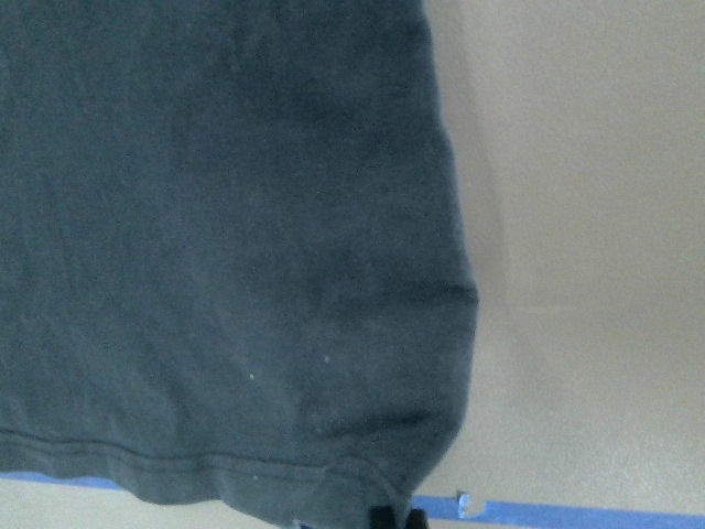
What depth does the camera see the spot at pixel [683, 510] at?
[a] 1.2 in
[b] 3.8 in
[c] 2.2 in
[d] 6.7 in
d
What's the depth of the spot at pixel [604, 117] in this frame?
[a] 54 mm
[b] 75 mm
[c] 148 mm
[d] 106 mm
c
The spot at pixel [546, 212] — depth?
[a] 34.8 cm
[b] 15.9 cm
b
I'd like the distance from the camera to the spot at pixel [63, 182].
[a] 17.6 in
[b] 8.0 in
b
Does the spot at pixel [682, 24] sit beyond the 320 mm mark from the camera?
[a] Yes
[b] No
b
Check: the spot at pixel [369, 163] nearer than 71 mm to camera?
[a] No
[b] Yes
a
